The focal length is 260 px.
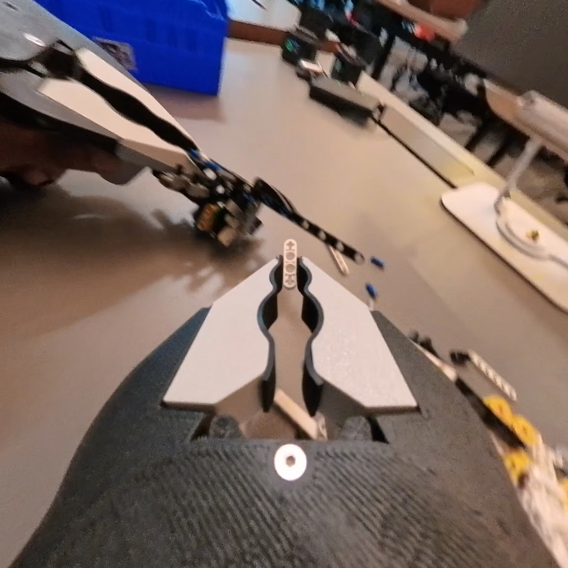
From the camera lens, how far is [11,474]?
5.29 inches

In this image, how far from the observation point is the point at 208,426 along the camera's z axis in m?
0.062

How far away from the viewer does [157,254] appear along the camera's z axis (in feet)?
0.734

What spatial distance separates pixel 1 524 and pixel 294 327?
181 mm

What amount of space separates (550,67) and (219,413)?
0.440m

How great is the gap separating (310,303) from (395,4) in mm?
2255

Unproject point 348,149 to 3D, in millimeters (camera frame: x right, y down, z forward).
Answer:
(105, -216, 414)

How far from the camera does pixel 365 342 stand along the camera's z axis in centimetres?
8.0

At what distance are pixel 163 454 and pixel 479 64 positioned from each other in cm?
46.9

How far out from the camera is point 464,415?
0.061 meters

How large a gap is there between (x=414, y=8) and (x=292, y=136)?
6.475ft

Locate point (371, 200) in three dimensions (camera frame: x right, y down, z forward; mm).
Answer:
(118, -112, 346)

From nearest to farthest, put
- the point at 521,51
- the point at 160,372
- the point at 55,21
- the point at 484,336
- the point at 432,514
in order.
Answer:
the point at 432,514 < the point at 160,372 < the point at 55,21 < the point at 484,336 < the point at 521,51

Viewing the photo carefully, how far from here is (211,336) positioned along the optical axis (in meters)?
0.084

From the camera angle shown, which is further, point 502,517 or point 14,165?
point 14,165

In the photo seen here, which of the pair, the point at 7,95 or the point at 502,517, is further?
the point at 7,95

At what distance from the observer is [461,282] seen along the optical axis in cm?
29.4

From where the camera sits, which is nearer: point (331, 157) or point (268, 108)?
point (331, 157)

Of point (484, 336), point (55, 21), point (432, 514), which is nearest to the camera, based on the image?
point (432, 514)

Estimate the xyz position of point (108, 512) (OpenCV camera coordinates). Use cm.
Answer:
(-2.9, 3.8, 4.5)

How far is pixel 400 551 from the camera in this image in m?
0.040

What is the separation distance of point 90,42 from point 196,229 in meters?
0.144

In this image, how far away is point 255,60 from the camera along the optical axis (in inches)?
21.02
